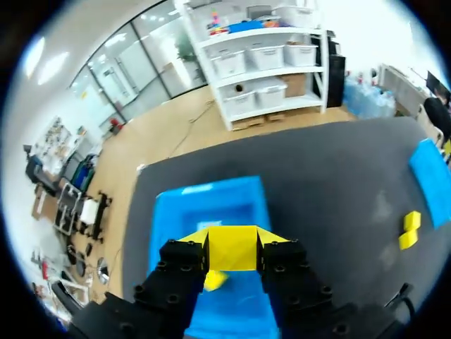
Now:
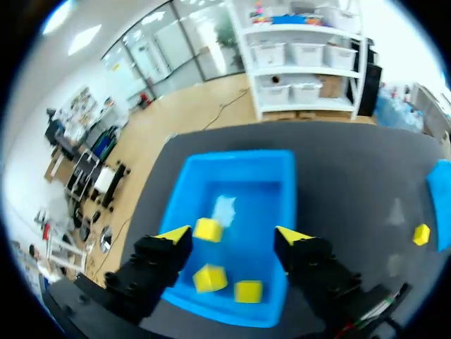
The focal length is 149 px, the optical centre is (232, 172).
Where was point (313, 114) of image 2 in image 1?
[281, 116]
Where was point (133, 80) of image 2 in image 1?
[102, 106]
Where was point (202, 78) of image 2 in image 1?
[169, 96]
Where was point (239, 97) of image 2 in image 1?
[207, 110]
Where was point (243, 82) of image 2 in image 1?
[208, 95]
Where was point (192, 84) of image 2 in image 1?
[159, 103]
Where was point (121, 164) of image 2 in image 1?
[103, 194]
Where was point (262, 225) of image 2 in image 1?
hidden
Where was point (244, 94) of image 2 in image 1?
[211, 106]
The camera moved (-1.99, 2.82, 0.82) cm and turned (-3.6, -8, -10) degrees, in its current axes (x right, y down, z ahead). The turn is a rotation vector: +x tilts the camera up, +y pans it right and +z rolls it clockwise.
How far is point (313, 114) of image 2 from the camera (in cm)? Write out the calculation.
Match in image 1: (281, 116)
Lens distortion: too large to triangulate
Estimated depth: about 130.1 cm
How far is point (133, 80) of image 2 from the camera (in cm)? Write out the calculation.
Match in image 1: (102, 106)
Lens distortion: too large to triangulate
Estimated depth: about 279.0 cm
